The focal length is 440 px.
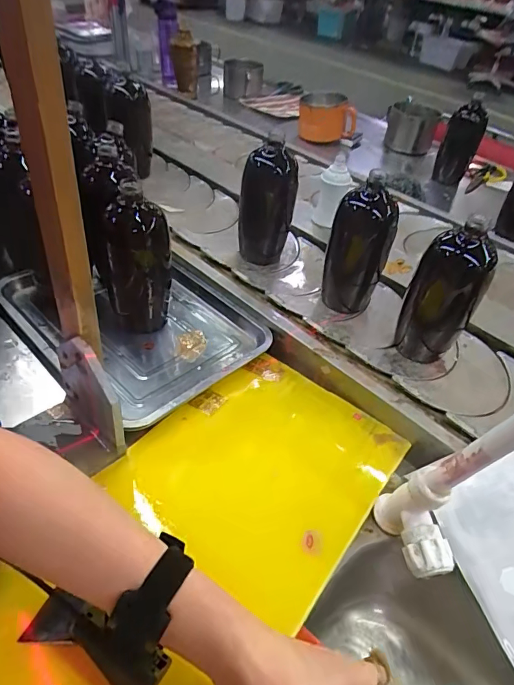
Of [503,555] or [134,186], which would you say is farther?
[134,186]

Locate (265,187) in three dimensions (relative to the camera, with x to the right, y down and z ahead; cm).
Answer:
(1.4, -24.3, 69.1)

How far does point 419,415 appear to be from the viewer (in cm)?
53.6

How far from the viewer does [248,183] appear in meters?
0.730

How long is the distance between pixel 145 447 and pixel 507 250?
2.523 ft

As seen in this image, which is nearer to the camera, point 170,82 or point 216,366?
point 216,366

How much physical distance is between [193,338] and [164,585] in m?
0.381

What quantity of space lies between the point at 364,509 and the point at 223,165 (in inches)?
32.60

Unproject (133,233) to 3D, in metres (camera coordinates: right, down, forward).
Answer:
(-0.151, -0.133, 0.535)

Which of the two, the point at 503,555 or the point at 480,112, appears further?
the point at 480,112

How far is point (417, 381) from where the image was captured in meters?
0.584

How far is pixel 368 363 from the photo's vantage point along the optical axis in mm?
601

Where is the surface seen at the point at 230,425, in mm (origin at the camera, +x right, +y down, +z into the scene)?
(-32, 98, 518)

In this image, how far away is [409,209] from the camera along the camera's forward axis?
94.0 centimetres

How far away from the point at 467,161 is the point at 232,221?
27.87 inches

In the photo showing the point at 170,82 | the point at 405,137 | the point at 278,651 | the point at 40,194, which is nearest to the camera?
the point at 278,651

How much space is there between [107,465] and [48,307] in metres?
0.282

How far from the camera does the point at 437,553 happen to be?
1.276 ft

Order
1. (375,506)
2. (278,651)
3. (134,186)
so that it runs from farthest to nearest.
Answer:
(134,186)
(375,506)
(278,651)

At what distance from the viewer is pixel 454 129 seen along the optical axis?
111.8 centimetres

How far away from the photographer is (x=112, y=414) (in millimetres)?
427

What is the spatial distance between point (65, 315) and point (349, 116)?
1230 millimetres

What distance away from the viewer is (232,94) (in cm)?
159.7
